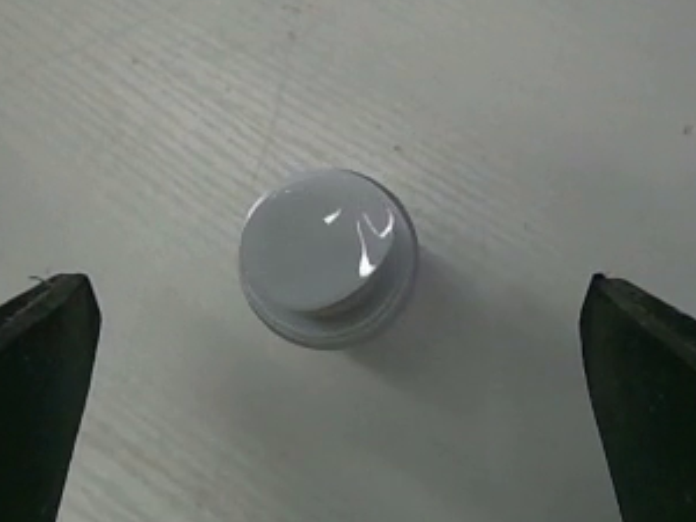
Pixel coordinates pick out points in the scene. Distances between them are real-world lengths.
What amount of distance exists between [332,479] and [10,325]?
118 mm

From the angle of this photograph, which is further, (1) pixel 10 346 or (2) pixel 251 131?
(2) pixel 251 131

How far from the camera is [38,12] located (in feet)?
0.746

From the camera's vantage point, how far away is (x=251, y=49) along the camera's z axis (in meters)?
0.225

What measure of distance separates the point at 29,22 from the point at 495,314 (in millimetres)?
138

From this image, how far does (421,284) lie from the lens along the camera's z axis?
22.1 cm

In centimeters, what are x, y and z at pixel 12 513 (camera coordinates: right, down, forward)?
(-4.2, 3.2, 11.7)

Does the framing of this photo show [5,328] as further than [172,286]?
No

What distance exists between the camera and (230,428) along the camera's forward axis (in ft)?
0.731

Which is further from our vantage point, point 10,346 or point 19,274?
point 19,274

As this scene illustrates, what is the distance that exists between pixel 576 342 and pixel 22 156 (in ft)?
0.470

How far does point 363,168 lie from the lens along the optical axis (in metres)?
0.223

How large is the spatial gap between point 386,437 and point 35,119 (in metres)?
0.117

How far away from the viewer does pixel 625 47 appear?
0.220 metres

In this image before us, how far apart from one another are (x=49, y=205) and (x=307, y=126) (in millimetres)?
67

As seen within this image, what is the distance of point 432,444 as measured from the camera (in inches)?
8.68

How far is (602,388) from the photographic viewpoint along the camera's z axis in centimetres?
14.2

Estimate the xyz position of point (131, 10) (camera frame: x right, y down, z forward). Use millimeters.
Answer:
(-55, -64, 226)

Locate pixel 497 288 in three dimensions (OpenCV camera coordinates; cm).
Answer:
(3.6, 0.6, 22.1)

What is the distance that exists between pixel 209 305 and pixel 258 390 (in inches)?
0.93

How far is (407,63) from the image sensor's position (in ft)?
0.731
